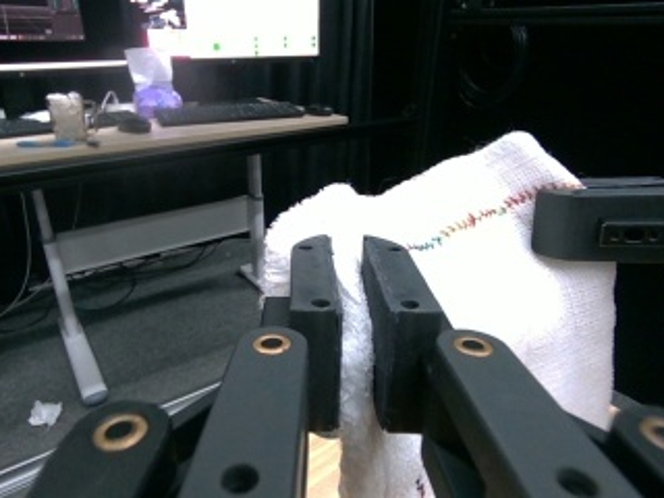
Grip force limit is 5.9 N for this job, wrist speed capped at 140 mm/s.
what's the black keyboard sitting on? the wooden desktop in the background
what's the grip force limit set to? The grip force limit is 5.9 N.
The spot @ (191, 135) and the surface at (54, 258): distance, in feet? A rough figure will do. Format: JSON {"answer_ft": 2}
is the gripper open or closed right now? It's mostly closed, with the fingers pinching the white fabric.
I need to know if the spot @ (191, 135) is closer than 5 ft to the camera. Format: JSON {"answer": true}
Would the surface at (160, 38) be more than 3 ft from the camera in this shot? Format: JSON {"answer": true}
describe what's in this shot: Black gripper fingers hold a white cloth with a line of multicolored stitching, with a desk, monitors and a keyboard in the background.
